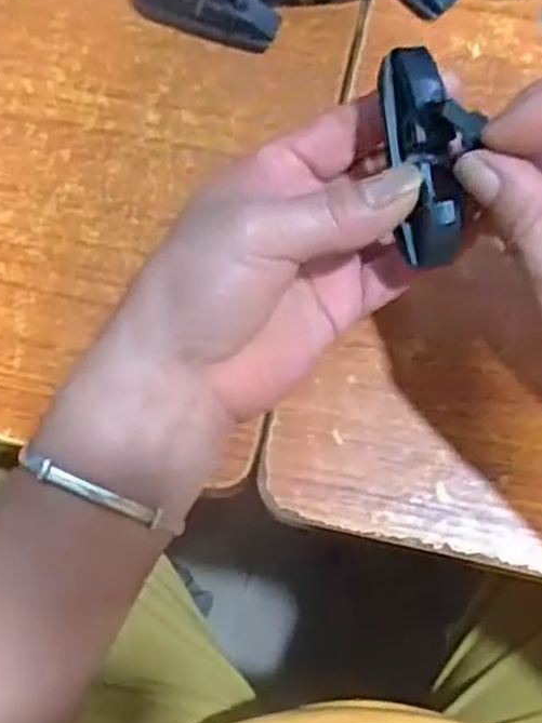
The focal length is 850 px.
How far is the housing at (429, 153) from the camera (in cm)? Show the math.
Opposite edges: (408, 47), (436, 266)
Real span ~ 7.6 cm
Span in the image = sqrt((436 - 408)**2 + (266 - 47)**2) = 221 px
Distance = focal length * real span / span in the image = 850 * 7.6 / 221 = 29.2 cm
